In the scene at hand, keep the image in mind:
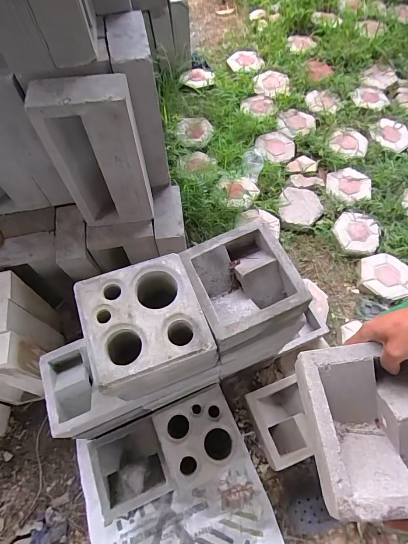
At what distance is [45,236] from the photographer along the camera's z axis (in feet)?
3.078

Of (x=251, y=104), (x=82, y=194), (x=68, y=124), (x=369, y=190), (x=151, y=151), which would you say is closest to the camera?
(x=68, y=124)

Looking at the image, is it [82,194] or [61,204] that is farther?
[61,204]

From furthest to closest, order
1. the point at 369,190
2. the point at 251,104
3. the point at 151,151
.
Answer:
the point at 251,104 > the point at 369,190 > the point at 151,151

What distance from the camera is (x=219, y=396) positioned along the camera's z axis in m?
0.881

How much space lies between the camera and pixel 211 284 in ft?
2.186

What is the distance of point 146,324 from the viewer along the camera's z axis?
0.543 meters

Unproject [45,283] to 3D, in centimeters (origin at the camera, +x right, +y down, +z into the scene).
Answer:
(-51.1, 3.6, 103.4)

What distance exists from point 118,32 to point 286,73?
1.298m

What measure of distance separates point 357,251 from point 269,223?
1.242 feet

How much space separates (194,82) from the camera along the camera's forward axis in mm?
1597

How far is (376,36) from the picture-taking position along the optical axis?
1.833 meters

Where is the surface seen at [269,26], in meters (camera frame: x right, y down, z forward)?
(0.379, -1.413, 1.843)

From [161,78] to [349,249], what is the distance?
3.631 ft

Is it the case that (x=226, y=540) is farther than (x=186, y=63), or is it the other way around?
(x=186, y=63)

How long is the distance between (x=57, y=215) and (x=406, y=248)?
4.387 ft

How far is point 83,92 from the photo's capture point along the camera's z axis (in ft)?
2.038

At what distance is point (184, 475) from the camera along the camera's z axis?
0.796 meters

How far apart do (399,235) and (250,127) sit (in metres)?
0.833

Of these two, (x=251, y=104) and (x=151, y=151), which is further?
(x=251, y=104)

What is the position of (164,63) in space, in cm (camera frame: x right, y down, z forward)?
(-17.6, -93.3, 143.5)

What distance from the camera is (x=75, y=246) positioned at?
93.3 cm

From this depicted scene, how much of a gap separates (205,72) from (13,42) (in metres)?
1.263
